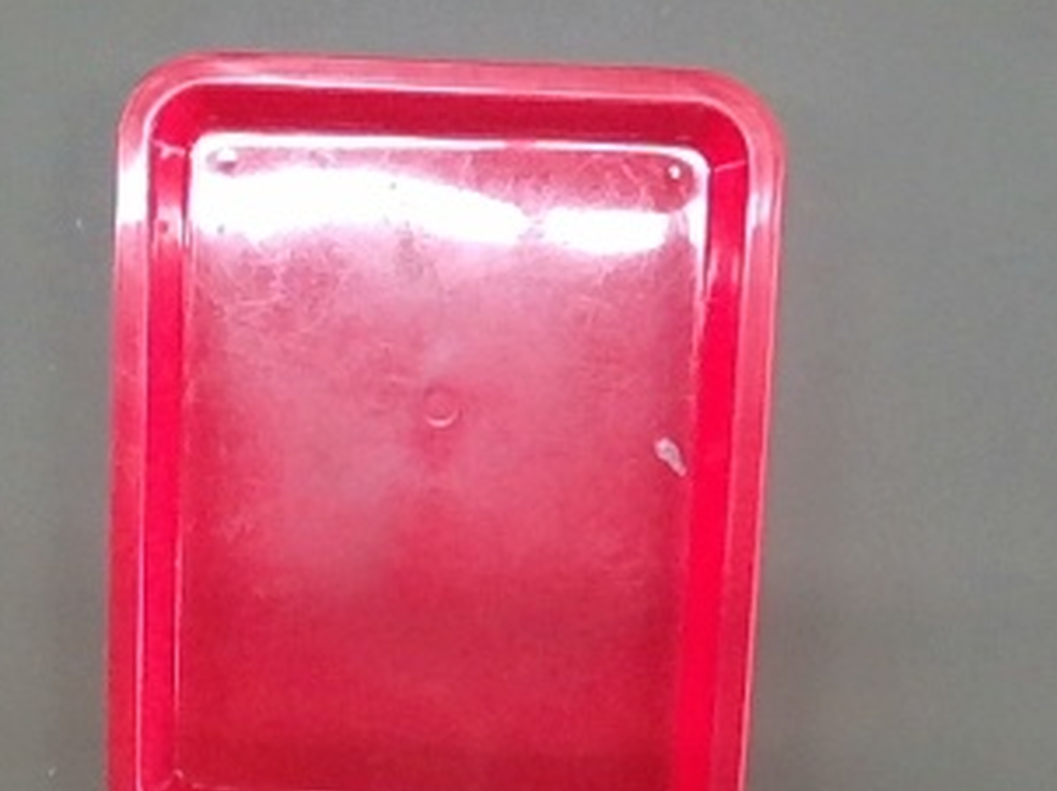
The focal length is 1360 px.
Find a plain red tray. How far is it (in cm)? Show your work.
Position in the image: (442, 309)
Endpoints: (112, 457), (759, 480)
Size in pixels = √((759 − 112)² + (480 − 457)²) = 647 px
Real size ≈ 26.4 cm
Distance = focal length × real size / size in pixels = 1360 × 26.4 / 647 = 55.5 cm
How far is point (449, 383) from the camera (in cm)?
57.7
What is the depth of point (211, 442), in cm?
58.1
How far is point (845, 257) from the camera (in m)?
0.570
